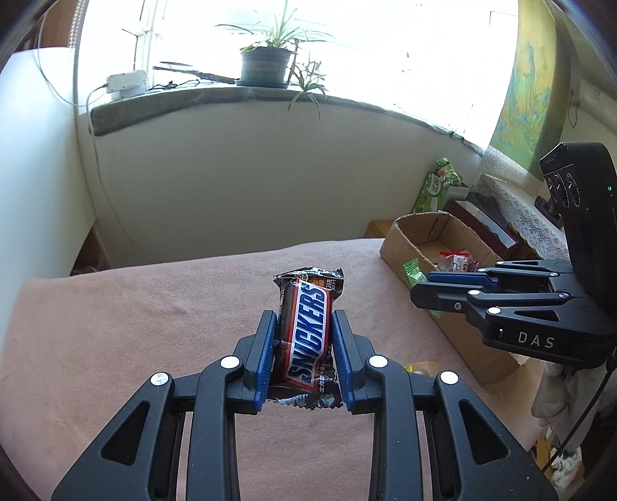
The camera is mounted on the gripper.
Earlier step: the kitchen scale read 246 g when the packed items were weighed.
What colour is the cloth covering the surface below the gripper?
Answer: The cloth is a dusty pink colour.
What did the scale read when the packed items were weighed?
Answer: 246 g
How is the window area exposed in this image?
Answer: The window is overexposed and looks almost completely white.
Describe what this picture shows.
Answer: A gripper with blue-lined fingers holds a Snickers bar above a pinkish cloth-covered surface, with an open cardboard box and another gripper on the right and a potted plant on the windowsill behind.
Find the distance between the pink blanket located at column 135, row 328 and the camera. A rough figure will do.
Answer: 196 millimeters
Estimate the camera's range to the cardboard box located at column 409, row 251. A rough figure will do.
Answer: 277 millimeters
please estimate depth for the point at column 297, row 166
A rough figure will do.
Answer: 652 millimeters
